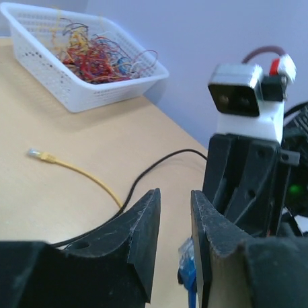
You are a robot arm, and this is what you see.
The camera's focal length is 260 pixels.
Check whether the plug located at (187, 259) sits less than 30 mm away from the jaw tips. Write 1 for yes and 0 for no. 0
